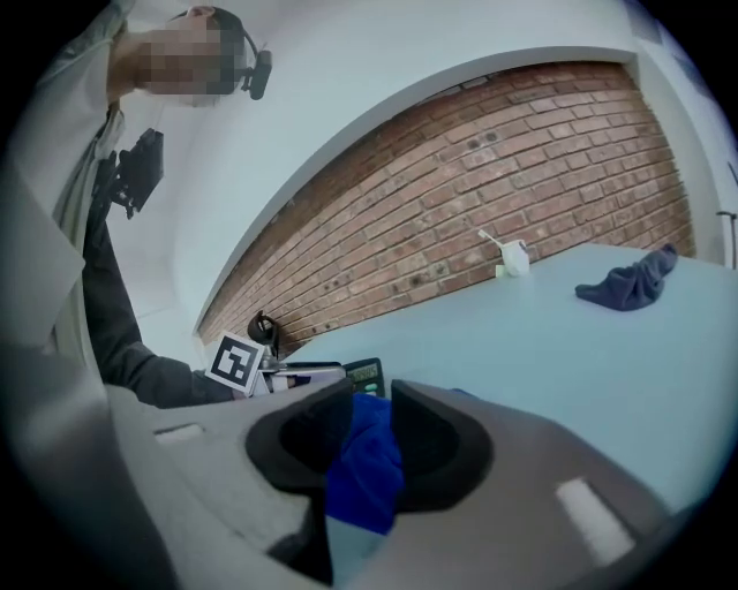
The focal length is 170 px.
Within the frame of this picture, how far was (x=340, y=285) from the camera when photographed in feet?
2.588

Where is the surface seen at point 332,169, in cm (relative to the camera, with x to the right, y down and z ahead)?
(-15.9, -54.3, 65.6)

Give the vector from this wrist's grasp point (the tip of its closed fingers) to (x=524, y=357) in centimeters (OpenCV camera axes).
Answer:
(21.3, 3.1, 7.3)

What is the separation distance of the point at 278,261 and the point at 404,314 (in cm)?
77.2

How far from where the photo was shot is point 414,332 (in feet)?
1.449

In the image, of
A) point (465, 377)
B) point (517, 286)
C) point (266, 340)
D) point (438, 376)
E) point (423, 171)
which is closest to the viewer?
point (465, 377)

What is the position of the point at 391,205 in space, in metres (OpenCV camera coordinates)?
(0.082, -0.332, 0.606)

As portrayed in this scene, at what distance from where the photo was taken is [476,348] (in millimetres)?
260

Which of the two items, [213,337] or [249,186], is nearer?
[249,186]

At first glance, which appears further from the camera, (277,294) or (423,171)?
(277,294)

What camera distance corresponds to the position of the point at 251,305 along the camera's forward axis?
1.203 meters

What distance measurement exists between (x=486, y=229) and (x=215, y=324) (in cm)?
274.7

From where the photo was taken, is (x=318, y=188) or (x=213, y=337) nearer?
(x=318, y=188)

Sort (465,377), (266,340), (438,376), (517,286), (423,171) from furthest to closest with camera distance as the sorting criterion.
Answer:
1. (266,340)
2. (423,171)
3. (517,286)
4. (438,376)
5. (465,377)

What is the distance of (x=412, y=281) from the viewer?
64.9 centimetres

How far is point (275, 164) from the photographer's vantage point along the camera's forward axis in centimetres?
60.2

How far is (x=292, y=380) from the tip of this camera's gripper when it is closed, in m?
0.166

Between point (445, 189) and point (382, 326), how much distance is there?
1.717 feet

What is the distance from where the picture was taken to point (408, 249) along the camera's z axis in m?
0.622

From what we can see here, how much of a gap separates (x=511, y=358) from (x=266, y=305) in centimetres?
128.2

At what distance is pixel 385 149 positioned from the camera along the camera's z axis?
0.549 m

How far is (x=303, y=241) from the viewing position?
2.686 feet

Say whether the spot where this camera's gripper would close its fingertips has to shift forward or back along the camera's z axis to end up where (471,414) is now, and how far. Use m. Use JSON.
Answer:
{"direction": "back", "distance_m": 0.047}

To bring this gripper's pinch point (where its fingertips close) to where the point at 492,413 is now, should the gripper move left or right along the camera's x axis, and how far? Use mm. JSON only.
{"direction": "right", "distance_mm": 60}

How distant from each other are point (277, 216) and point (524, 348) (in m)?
1.108

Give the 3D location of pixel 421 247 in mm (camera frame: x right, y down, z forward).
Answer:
(187, -171, 600)

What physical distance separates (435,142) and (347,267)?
0.598 meters
